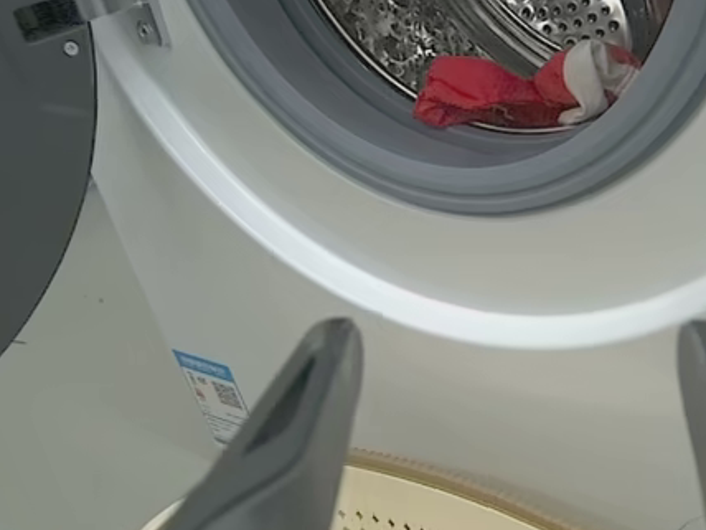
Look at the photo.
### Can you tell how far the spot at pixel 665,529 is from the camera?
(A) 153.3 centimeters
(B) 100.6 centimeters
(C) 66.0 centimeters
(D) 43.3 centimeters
D

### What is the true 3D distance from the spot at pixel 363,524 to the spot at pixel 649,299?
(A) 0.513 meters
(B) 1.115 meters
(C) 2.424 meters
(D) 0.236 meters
D

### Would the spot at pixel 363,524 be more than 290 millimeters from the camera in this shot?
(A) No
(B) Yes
B

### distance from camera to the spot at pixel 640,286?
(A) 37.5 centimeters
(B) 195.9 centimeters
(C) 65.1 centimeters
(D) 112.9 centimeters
A

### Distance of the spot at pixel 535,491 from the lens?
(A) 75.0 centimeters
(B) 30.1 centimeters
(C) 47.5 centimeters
C

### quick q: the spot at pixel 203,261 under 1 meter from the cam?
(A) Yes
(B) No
A

